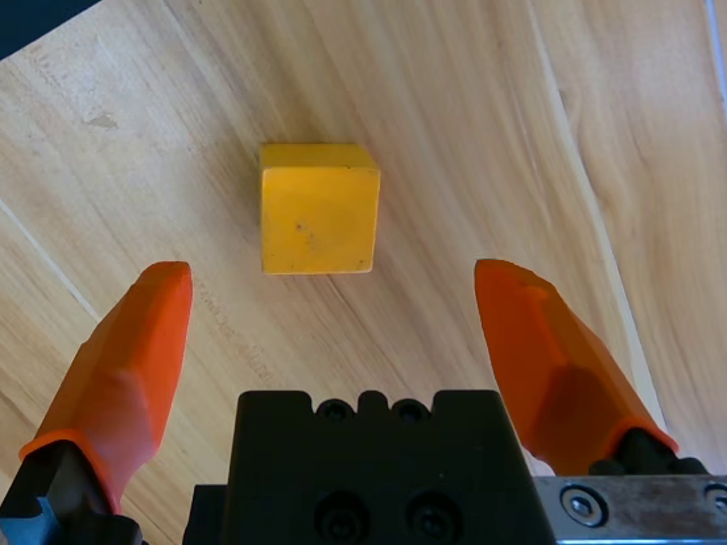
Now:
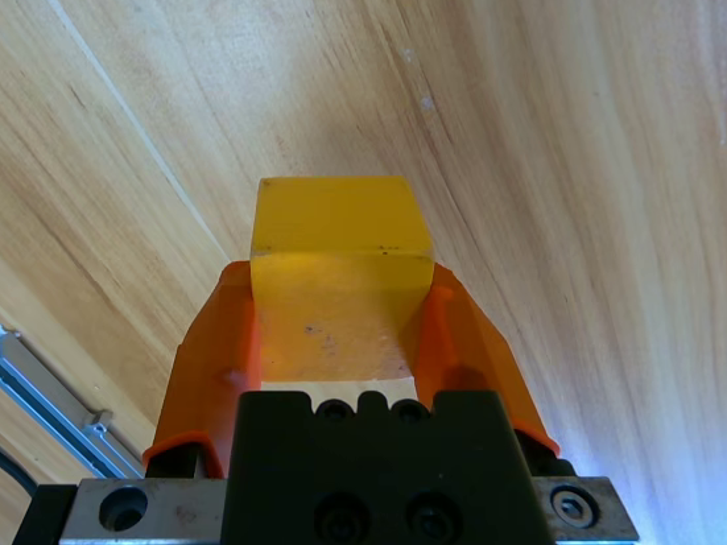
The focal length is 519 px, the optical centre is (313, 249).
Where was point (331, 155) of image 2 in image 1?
[224, 262]
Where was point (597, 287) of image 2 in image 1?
[473, 352]
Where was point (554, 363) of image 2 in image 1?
hidden
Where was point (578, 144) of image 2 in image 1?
[434, 235]
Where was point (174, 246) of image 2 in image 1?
hidden
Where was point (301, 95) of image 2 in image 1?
[191, 215]
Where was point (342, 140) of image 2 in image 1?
[232, 249]
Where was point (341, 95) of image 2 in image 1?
[226, 212]
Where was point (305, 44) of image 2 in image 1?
[190, 172]
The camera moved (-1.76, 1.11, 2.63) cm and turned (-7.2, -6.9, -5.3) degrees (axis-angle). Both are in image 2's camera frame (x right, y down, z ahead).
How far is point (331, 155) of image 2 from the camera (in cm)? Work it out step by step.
Same point in image 1: (224, 262)
Lens distortion: small
Without the rotation = (224, 262) rotated by (7.2, 6.9, 5.3) degrees = (289, 192)
Disparity in x = 289 - 331 = -42 px
Pixels from centre = 289 - 313 = -24 px
Depth = (focal length × move right - pixels from centre × move ahead) / disparity = (519 × (-1.76) - (-24) × 2.63) / (-42) = (-913.44 - (-63.12)) / (-42) = -850.32 / (-42) = 20.2 cm
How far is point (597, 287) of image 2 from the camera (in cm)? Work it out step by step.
Same point in image 1: (473, 352)
Lens distortion: small
Without the rotation = (473, 352) rotated by (7.2, 6.9, 5.3) degrees = (533, 306)
Disparity in x = 533 - 597 = -64 px
Pixels from centre = 533 - 313 = 220 px
Depth = (focal length × move right - pixels from centre × move ahead) / disparity = (519 × (-1.76) - 220 × 2.63) / (-64) = (-913.44 - 578.6) / (-64) = -1492.04 / (-64) = 23.3 cm
